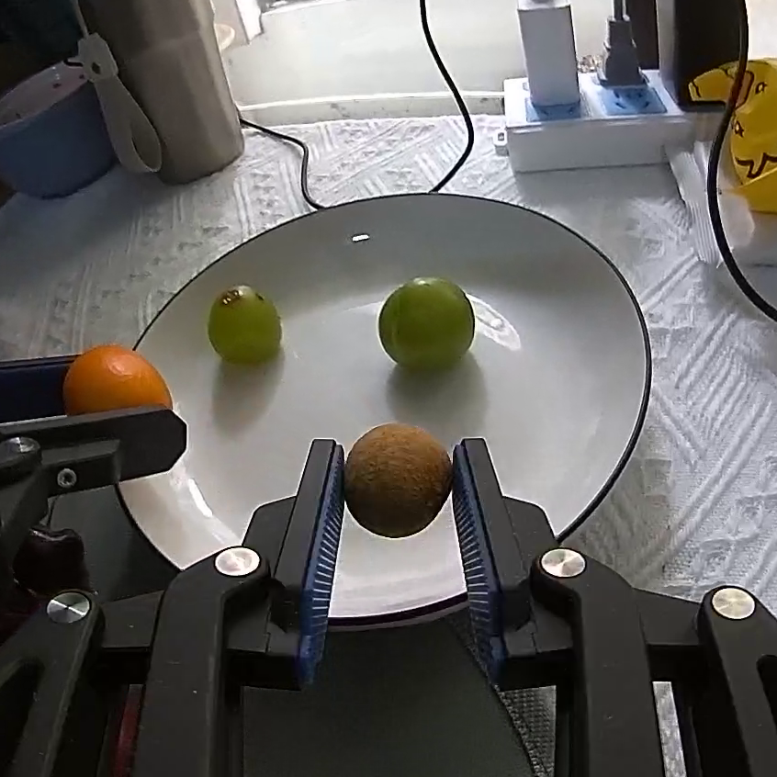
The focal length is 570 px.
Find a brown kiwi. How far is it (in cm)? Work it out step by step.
Location: (395, 478)
Endpoints: (367, 528), (423, 431)
Span in the image = √((423 - 367)² + (528 - 431)²) = 112 px
Actual span ≈ 2.4 cm
Distance from the camera = focal length · actual span / span in the image = 570 · 2.4 / 112 = 12.2 cm
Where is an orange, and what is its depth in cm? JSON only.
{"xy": [109, 375], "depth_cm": 14.6}
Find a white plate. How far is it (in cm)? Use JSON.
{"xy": [553, 375], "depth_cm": 17.9}
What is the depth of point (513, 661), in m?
0.065
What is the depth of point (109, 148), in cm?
39.8
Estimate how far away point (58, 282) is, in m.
0.311
